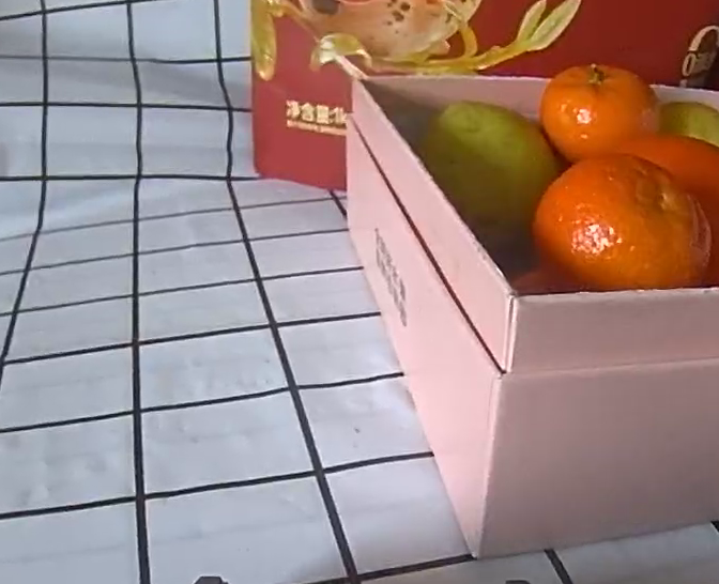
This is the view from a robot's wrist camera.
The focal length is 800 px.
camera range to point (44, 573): 7 inches.
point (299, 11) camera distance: 14 inches.
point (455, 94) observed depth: 13 inches.
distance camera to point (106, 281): 12 inches.
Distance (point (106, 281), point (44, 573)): 6 inches.
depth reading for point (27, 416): 9 inches.
